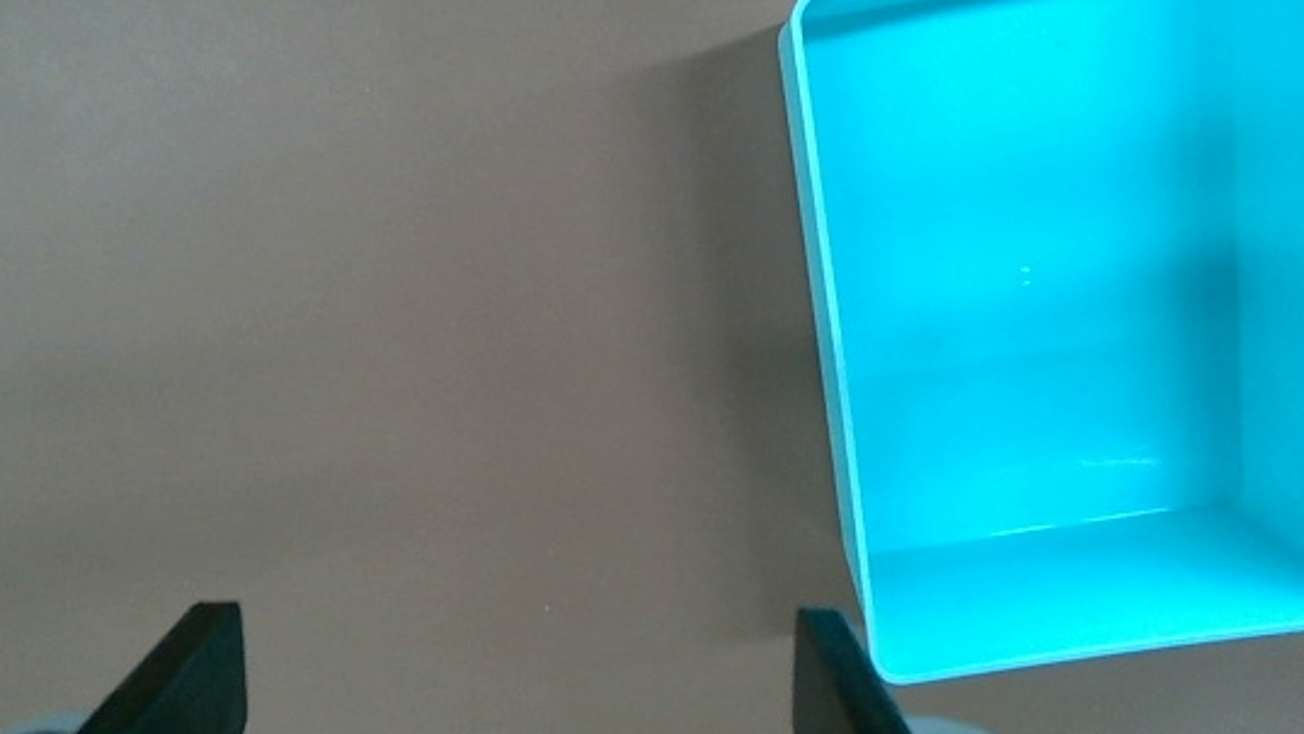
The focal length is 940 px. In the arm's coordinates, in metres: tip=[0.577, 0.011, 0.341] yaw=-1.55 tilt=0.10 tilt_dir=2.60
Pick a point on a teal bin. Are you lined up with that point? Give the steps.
Teal bin: pixel (1077, 151)
Going straight down, the gripper lands at: (598, 269)
Error right in the image ≈ 0.247 m
Error up in the image ≈ 0.060 m
Image right, in the arm's axes = (cos(yaw), sin(yaw)) = (cos(-1.55), sin(-1.55)) = (0.021, -1.000)
Image up, in the arm's axes = (-sin(yaw), cos(yaw)) = (1.000, 0.021)
Move = error right · image right + error up · image up = 0.247 · (0.021, -1.000) + 0.060 · (1.000, 0.021) = (0.065, -0.246) m
Target = tip + move = (0.577, 0.011) + (0.065, -0.246) = (0.642, -0.235) m
Distance to move = √(0.065² + (-0.246)²) = 0.254 m
Lined up (within 0.02 m)? 0.254 ≥ 0.02, so no
